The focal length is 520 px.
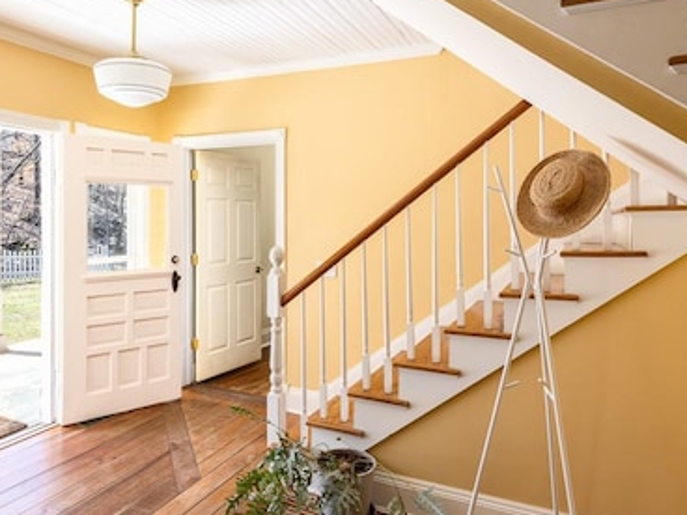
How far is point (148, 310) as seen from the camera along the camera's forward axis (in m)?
3.88

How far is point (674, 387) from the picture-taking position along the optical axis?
7.38 ft

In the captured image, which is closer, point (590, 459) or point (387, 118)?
point (590, 459)

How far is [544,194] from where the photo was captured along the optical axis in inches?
74.9

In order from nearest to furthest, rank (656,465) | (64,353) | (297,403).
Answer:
(656,465), (64,353), (297,403)

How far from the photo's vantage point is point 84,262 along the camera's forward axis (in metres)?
3.50

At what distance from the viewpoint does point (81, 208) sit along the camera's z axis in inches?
136

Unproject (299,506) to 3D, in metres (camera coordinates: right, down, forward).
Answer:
(-0.21, 1.12, 2.44)

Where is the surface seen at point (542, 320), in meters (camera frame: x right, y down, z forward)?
(0.68, 0.21, 1.93)

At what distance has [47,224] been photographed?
3.46 metres

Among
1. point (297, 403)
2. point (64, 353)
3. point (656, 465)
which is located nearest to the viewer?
point (656, 465)

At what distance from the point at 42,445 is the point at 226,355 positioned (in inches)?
72.6

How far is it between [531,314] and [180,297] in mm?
2932

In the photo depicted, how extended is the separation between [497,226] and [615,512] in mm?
1584

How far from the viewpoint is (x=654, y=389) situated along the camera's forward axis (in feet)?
7.46

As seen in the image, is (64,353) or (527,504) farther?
(64,353)

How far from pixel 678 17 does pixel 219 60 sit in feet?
10.6

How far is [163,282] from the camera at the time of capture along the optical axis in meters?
3.97

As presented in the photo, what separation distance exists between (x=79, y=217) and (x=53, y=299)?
590mm

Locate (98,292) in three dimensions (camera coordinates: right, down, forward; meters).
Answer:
(-1.75, 0.24, 3.56)

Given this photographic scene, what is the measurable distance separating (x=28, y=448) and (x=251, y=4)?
9.87ft

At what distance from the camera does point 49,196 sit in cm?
341
